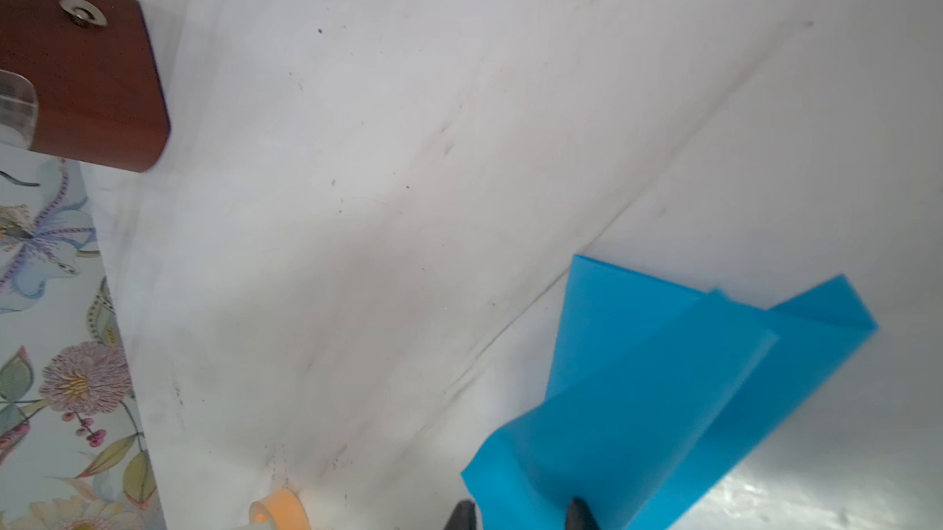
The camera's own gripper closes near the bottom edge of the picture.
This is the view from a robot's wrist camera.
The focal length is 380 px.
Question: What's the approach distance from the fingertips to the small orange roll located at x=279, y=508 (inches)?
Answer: Roughly 4.5 in.

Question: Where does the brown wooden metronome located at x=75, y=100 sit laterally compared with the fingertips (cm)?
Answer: 30.0 cm to the left.

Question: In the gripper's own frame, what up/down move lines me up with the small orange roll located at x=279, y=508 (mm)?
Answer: 147 mm down.

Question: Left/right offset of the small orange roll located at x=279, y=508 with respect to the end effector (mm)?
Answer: 161 mm to the left.

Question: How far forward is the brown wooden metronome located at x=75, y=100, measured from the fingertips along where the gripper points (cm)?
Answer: Roughly 23.2 cm.

